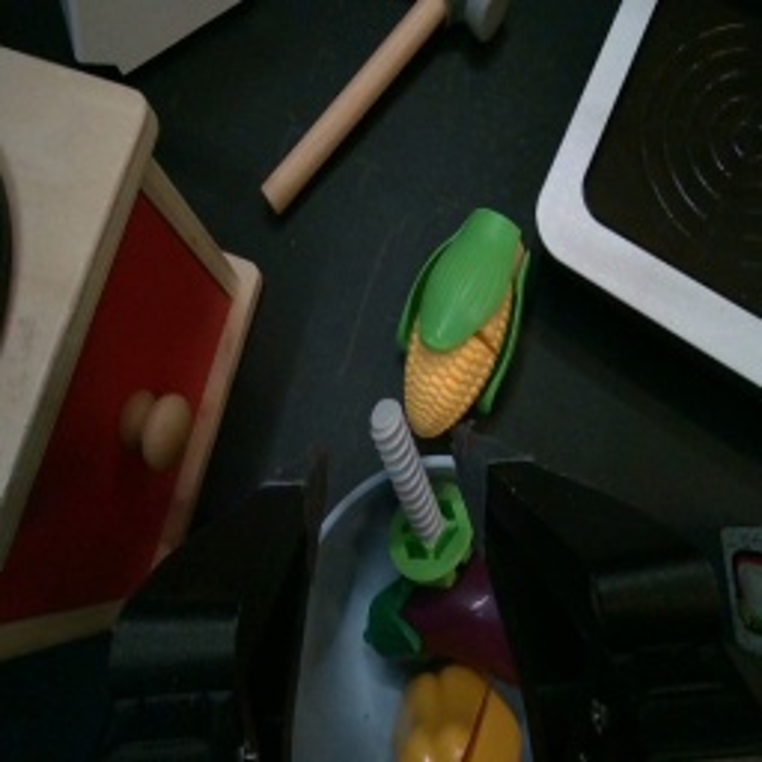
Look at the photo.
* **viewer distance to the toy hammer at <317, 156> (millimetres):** 259
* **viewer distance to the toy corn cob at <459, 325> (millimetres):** 202
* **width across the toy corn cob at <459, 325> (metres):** 0.053
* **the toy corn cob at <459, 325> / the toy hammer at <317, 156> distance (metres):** 0.118
